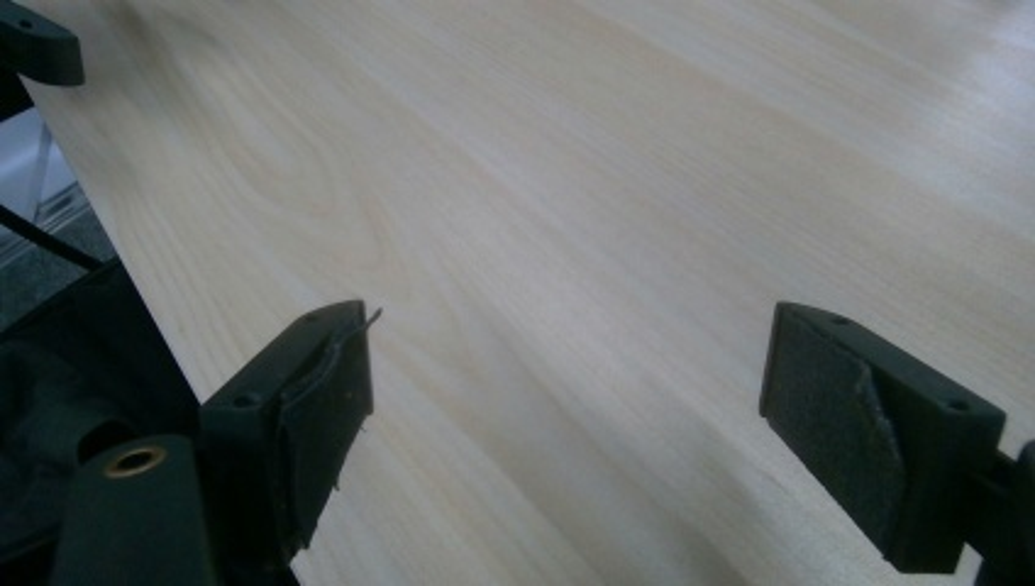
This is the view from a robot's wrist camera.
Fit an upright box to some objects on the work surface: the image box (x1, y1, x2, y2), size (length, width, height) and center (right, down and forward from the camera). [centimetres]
- black plastic part: [762, 303, 1006, 574], [4.8, 1.6, 4.9], [6.2, 2.6, 10.0] cm

